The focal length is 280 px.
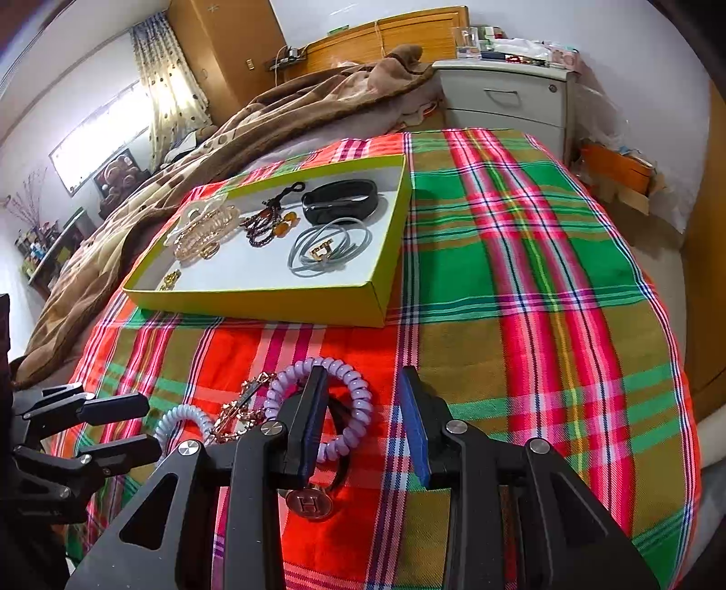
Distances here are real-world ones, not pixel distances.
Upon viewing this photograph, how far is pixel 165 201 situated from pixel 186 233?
50.2 centimetres

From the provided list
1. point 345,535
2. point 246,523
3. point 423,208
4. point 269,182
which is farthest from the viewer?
point 269,182

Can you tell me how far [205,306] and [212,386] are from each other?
0.190 feet

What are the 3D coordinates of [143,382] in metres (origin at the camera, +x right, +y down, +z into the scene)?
(-0.178, 0.064, 0.170)

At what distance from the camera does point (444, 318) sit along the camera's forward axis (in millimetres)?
141

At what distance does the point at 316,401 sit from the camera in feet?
0.306

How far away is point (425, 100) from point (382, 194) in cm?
74.1

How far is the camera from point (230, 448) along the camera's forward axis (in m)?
0.070

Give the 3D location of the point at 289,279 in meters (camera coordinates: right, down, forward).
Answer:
(-0.050, -0.018, 0.190)

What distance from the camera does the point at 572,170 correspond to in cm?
64.6

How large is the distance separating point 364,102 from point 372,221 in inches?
21.97

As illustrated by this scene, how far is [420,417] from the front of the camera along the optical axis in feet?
0.275

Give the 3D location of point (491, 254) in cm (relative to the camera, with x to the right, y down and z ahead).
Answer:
(8.1, -3.1, 15.8)

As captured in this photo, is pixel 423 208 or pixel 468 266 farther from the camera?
pixel 423 208

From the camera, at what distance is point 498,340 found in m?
0.125

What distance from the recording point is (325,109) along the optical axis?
1.908 ft

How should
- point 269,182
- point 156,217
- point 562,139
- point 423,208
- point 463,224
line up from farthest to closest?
point 562,139 > point 156,217 > point 269,182 > point 423,208 > point 463,224

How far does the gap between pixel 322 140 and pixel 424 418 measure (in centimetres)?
64.5

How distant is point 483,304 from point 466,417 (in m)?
0.061

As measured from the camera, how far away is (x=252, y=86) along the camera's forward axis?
1413mm

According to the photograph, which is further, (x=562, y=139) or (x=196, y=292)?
(x=562, y=139)

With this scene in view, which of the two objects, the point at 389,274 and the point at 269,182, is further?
the point at 269,182

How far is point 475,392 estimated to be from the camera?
11.4 cm
